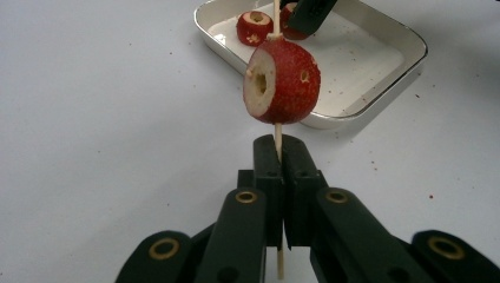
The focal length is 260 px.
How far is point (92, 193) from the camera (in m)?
0.127
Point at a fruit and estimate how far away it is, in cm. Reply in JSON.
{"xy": [282, 81], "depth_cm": 7.5}
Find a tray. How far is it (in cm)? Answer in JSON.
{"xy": [368, 51], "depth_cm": 22.0}
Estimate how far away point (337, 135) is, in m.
0.167
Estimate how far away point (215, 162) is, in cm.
14.5
